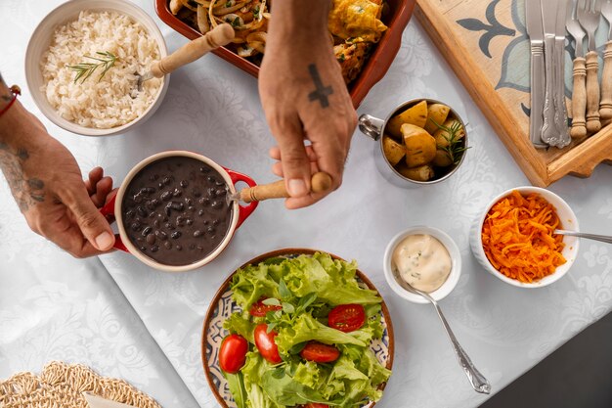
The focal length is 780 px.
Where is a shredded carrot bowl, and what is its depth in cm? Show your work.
Location: (525, 237)
Opposite edges: (471, 239), (575, 238)
Span in pixels = √((575 − 471)² + (239 − 238)²) = 104 px
Real span ≈ 11.1 cm
Depth = focal length × real span / span in pixels = 780 × 11.1 / 104 = 83.2 cm
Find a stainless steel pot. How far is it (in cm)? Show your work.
Location: (379, 158)
Opposite edges: (359, 126), (457, 168)
Span in pixels = √((457 − 359)² + (168 − 126)²) = 107 px
Real span ≈ 11.4 cm
Depth = focal length × real span / span in pixels = 780 × 11.4 / 107 = 83.1 cm
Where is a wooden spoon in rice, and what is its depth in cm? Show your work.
Location: (189, 53)
Opposite edges: (137, 82), (233, 28)
Span in pixels = √((233 − 137)² + (82 − 28)²) = 110 px
Real span ≈ 10.5 cm
Depth = focal length × real span / span in pixels = 780 × 10.5 / 110 = 74.5 cm
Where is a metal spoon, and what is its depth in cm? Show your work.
Location: (457, 346)
Opposite edges: (395, 268), (488, 392)
Span in pixels = √((488 − 395)² + (392 − 268)²) = 155 px
Real span ≈ 16.0 cm
Depth = focal length × real span / span in pixels = 780 × 16.0 / 155 = 80.5 cm
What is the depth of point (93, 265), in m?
0.89
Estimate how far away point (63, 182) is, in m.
0.81
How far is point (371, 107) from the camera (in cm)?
88.2
